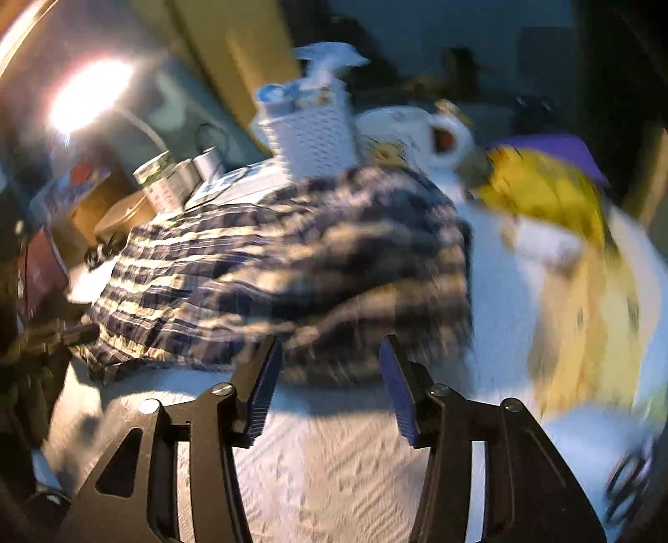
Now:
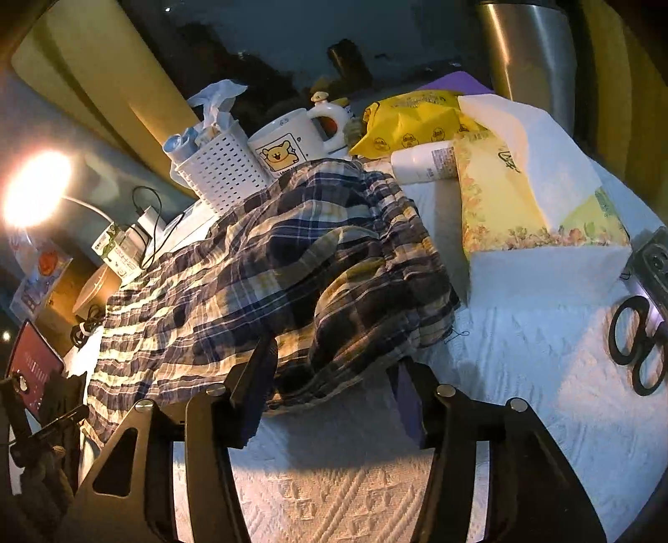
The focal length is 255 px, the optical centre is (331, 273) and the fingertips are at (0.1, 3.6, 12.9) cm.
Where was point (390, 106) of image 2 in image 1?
[531, 166]
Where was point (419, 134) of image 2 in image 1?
[551, 213]
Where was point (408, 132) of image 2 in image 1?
[541, 204]
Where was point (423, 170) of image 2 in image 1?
[543, 252]
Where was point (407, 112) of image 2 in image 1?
[547, 183]
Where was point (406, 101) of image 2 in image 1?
[549, 170]
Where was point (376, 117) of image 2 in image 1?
[518, 172]
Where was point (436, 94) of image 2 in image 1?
[575, 174]
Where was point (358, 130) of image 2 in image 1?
[485, 169]
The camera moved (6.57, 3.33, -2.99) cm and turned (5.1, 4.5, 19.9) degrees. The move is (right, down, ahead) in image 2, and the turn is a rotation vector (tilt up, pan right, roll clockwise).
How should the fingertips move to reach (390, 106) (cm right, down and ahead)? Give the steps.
Match in image 1: (531, 166)
Lens distortion: too large to triangulate
Depth ≈ 21.1 cm
Right of the camera ≈ 5.9 cm
Down from the camera ≈ -16.7 cm
Offset = (right, down, depth) − fingertips = (5.9, -16.7, 21.1) − (0.1, 3.6, 12.9) = (5.8, -20.3, 8.2) cm
Would closing now pinch that exact spot? no
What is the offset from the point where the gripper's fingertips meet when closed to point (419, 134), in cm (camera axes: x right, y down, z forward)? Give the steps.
Match in image 1: (551, 213)
Lens distortion: too large to triangulate
Depth ≈ 20.0 cm
Right of the camera ≈ 8.2 cm
Down from the camera ≈ -12.8 cm
Offset = (right, down, depth) − fingertips = (8.2, -12.8, 20.0) − (0.1, 3.6, 12.9) = (8.1, -16.4, 7.1) cm
Would closing now pinch that exact spot? no
